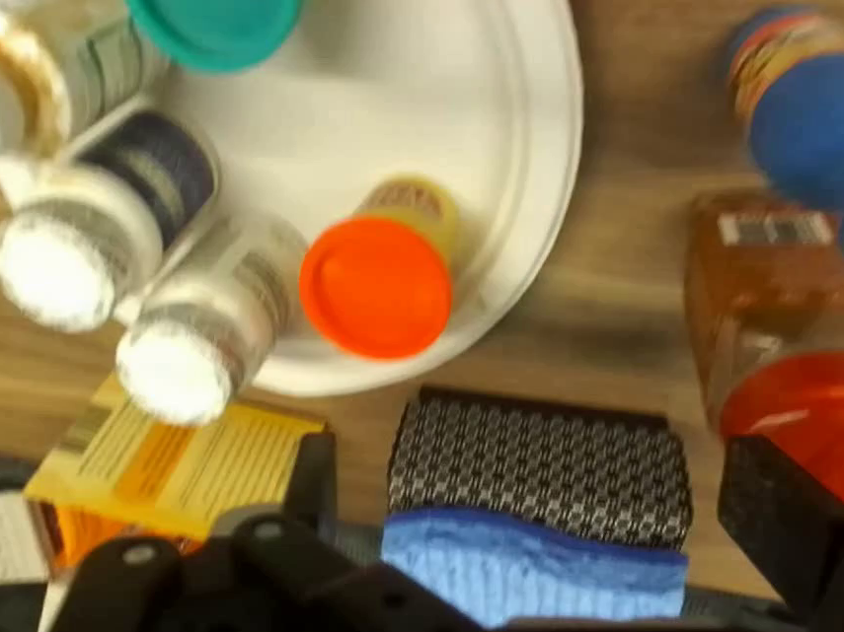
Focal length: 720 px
Query: What's the minimum gripper opening that fits around the pill bottle at (196, 343)? Give it in millimetres.
Result: about 44 mm
Query: Work out whether the white plate or the blue bottle at (819, 105) is the more distant one.
Result: the white plate
